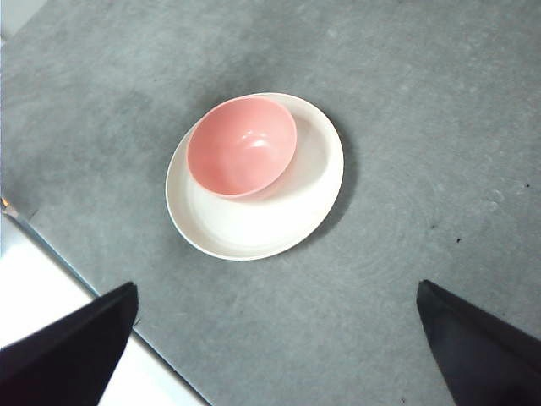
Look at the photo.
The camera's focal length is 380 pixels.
For the bowl near 243,143 versus the white plate near 254,227 in the camera frame, the vertical direction is up.
As viewed by the camera, the gripper fingers sit, relative to the white plate near 254,227, on the right.
Best lateral move for the gripper to clear the bowl near 243,143: right.
